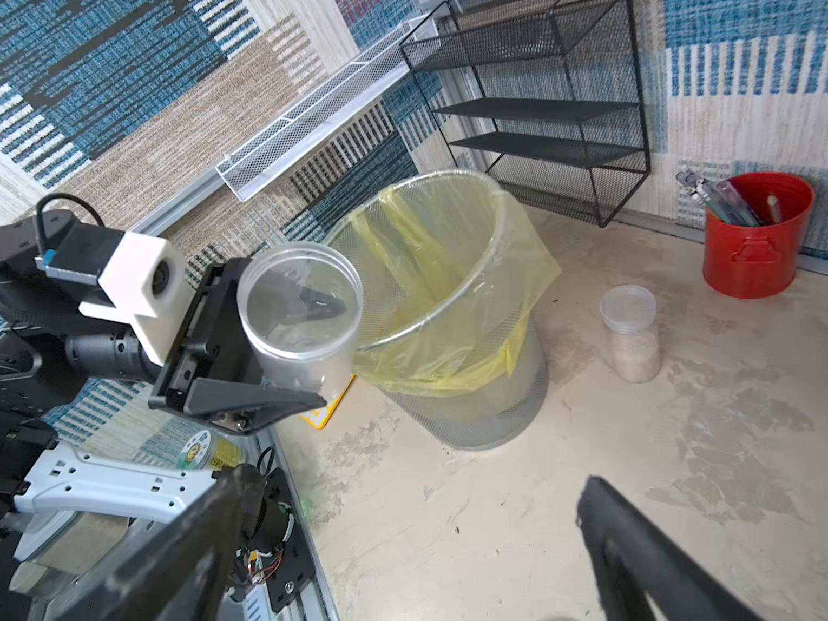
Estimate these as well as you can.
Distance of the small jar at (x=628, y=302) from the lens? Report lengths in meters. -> 0.417 m
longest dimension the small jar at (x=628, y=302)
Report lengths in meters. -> 0.125 m
